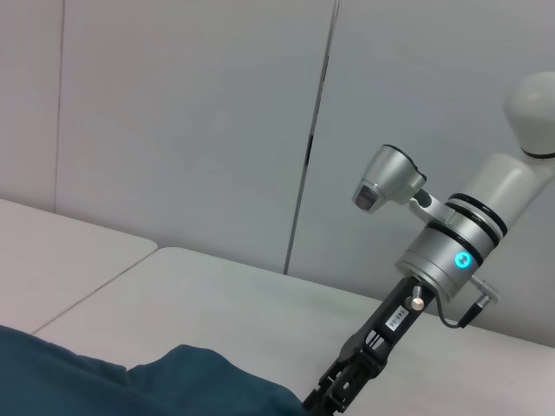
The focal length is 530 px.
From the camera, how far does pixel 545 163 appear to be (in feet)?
1.550

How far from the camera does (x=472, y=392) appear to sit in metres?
0.561

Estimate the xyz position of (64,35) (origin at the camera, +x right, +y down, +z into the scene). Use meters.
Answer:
(-0.301, -0.257, 0.775)

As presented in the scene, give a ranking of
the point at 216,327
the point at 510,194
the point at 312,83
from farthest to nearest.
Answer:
the point at 312,83 > the point at 216,327 > the point at 510,194

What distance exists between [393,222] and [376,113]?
0.149 m

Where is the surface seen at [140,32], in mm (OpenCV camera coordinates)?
(-185, -251, 746)

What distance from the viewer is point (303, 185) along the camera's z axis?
0.743 m

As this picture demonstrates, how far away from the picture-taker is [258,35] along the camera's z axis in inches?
27.76

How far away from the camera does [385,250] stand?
2.425 ft

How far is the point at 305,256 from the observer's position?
2.530ft

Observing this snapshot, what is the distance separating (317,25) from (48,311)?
1.549 ft

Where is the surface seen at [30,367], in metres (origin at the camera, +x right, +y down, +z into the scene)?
(-0.214, 0.139, 0.473)

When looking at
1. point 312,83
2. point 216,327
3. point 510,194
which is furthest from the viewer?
point 312,83

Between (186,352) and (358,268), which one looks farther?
(358,268)

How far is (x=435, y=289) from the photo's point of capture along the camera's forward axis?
1.493 ft

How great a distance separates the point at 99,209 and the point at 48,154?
0.377ft

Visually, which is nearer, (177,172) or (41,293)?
(41,293)

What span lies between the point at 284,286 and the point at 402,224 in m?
0.183

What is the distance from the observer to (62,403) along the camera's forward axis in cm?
43.6

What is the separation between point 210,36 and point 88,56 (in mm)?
191

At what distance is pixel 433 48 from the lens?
0.658m

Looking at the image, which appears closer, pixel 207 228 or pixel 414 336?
pixel 414 336

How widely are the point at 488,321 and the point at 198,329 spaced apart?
0.407 metres
